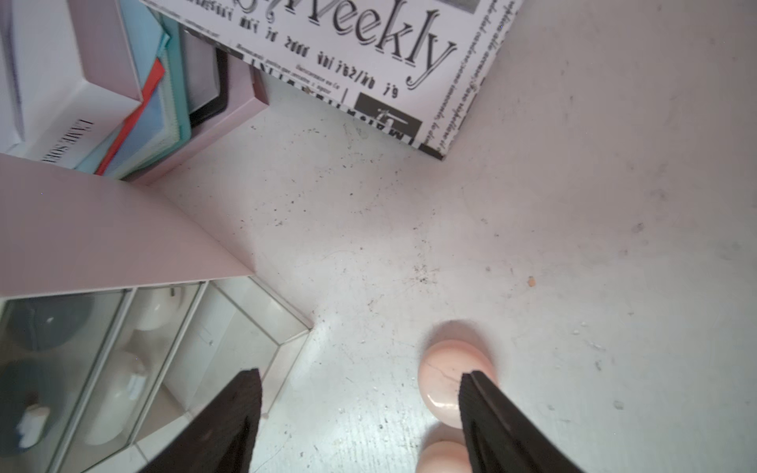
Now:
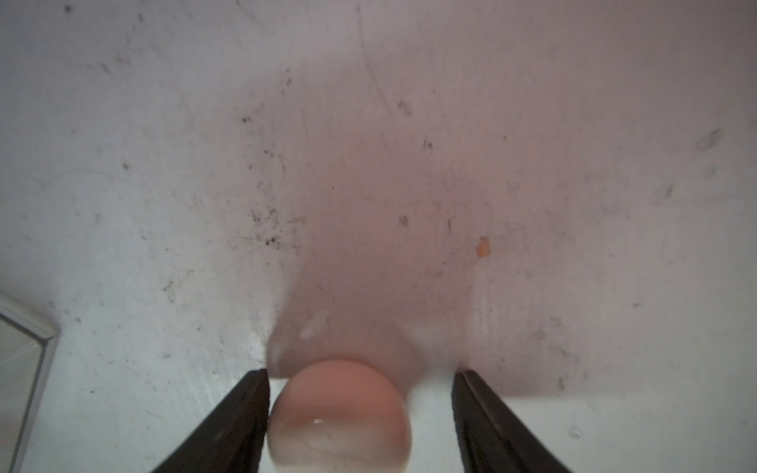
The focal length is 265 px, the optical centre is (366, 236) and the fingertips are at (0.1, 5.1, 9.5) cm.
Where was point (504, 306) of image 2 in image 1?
[549, 314]
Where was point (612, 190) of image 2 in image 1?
[594, 252]
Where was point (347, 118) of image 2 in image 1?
[459, 226]
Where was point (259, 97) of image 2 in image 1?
[421, 220]
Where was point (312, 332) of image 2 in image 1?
[441, 329]
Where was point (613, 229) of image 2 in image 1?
[601, 271]
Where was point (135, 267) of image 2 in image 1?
[356, 293]
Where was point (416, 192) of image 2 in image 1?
[493, 256]
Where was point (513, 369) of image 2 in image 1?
[563, 354]
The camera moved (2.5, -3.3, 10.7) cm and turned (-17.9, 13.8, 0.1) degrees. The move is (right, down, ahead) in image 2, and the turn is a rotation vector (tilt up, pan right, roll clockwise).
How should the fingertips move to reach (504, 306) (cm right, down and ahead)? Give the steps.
In image 1: (549, 314)
Lens distortion: small
Without the rotation = (549, 314) rotated by (17.9, -13.8, -0.1) degrees = (462, 225)
Disparity in y = 225 − 306 = -81 px
Pixels from centre = 225 − 236 = -11 px
Depth = (focal length × move down − pixels from centre × move ahead) / disparity = (265 × (-3.3) − (-11) × 10.7) / (-81) = (-874.5 − (-117.7)) / (-81) = -756.8 / (-81) = 9.3 cm
Right of the camera ≈ 4.9 cm
Down from the camera ≈ 2.3 cm
Offset = (right, down, depth) − fingertips = (4.9, 2.3, 9.3) − (0.1, 5.1, 9.5) = (4.8, -2.8, -0.2) cm
If I closed now, would that point be between the fingertips? no
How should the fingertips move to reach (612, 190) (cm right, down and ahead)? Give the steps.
In image 1: (594, 252)
Lens distortion: small
Without the rotation = (594, 252) rotated by (17.9, -13.8, -0.1) degrees = (505, 171)
Disparity in x = 505 − 612 = -107 px
Pixels from centre = 505 − 366 = 139 px
Depth = (focal length × move right − pixels from centre × move ahead) / disparity = (265 × 2.5 − 139 × 10.7) / (-107) = (662.5 − 1487.3) / (-107) = -824.8 / (-107) = 7.7 cm
Right of the camera = (x − centre x) × depth / focal length = (612 − 366) × 7.7 / 265 = 7.1 cm
Down from the camera = (y − centre y) × depth / focal length = (190 − 236) × 7.7 / 265 = -1.3 cm
Offset = (right, down, depth) − fingertips = (7.1, -1.3, 7.7) − (0.1, 5.1, 9.5) = (7.0, -6.4, -1.8) cm
If I closed now, would that point be between the fingertips? no
